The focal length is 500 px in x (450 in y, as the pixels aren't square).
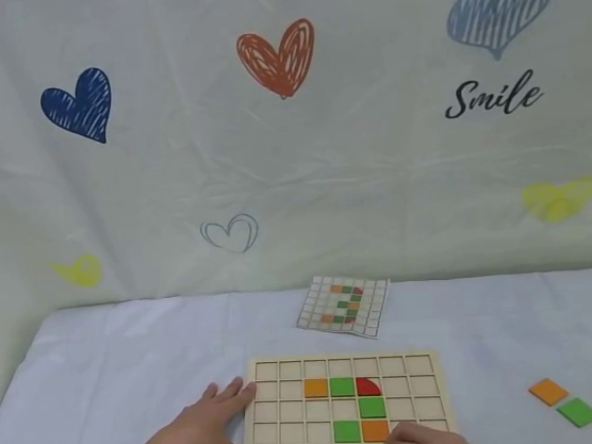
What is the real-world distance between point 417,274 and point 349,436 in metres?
0.275

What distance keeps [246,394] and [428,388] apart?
0.667ft

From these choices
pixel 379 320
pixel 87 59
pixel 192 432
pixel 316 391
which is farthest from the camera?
pixel 379 320

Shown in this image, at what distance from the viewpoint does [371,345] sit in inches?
24.20

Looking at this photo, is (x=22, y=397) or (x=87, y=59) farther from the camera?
(x=22, y=397)

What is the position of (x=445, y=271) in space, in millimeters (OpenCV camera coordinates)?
(198, 75, 711)

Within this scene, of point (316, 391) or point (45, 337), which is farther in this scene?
point (45, 337)

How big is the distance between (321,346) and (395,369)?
0.300 ft

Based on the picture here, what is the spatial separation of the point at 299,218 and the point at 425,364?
249 millimetres

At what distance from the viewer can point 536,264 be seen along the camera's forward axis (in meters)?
0.708

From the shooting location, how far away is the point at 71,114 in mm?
538

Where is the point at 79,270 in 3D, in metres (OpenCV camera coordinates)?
(-0.298, 0.071, 0.657)

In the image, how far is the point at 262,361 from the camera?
611 mm

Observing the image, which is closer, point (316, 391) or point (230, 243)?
point (316, 391)

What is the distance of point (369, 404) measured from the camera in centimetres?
55.1

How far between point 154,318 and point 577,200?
0.556 meters

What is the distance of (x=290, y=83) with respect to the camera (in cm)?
54.5

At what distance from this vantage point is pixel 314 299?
0.689m

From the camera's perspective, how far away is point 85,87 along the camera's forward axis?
0.520 metres

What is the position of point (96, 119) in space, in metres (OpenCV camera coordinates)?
(-0.219, -0.127, 0.545)

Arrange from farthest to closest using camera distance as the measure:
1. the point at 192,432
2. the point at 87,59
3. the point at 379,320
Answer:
the point at 379,320
the point at 87,59
the point at 192,432

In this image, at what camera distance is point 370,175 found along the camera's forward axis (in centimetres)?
62.8

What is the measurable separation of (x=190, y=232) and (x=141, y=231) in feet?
0.216
